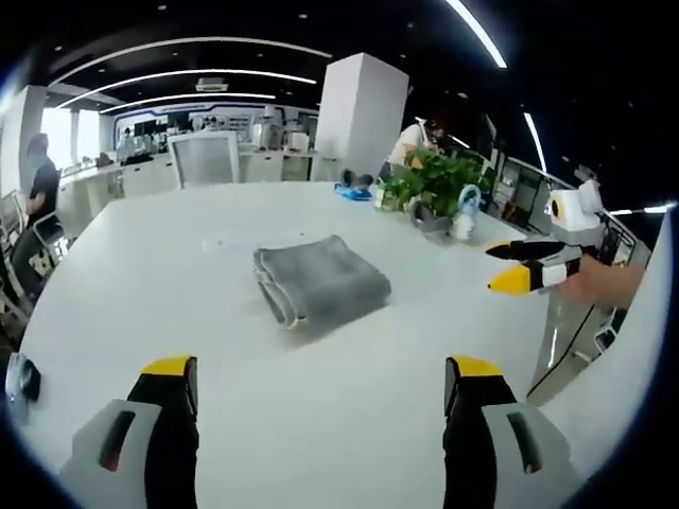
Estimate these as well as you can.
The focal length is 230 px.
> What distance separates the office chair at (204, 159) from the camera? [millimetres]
980 millimetres
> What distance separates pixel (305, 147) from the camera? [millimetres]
3044 millimetres
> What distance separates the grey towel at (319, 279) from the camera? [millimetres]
337 millimetres
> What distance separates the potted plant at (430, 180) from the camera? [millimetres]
703 millimetres
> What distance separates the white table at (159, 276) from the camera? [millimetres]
321 millimetres
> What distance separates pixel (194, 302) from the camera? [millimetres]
293 millimetres
